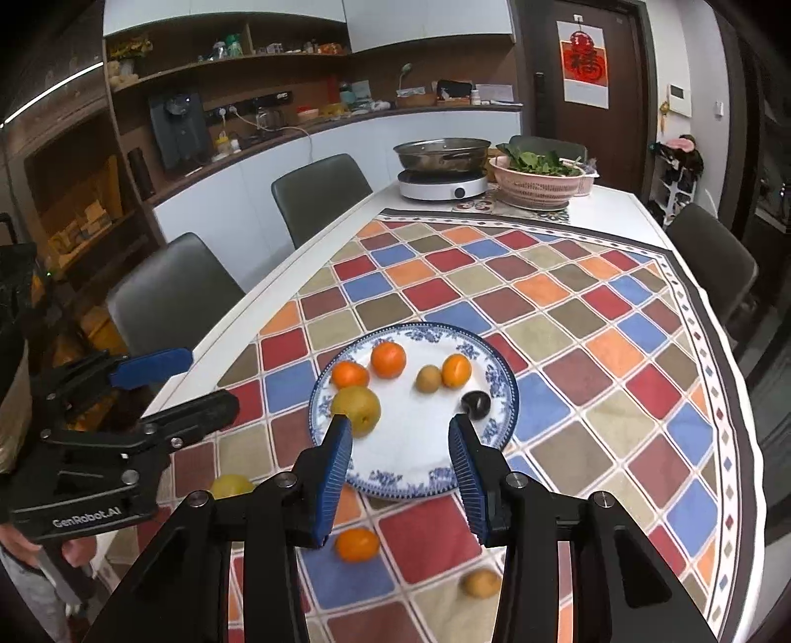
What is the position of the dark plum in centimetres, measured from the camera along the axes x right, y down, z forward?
[7.4, 5.8, 27.8]
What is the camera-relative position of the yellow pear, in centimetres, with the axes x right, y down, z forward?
[-15.6, 13.4, 22.6]
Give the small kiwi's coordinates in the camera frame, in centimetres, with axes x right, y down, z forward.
[2.9, 4.0, 30.9]
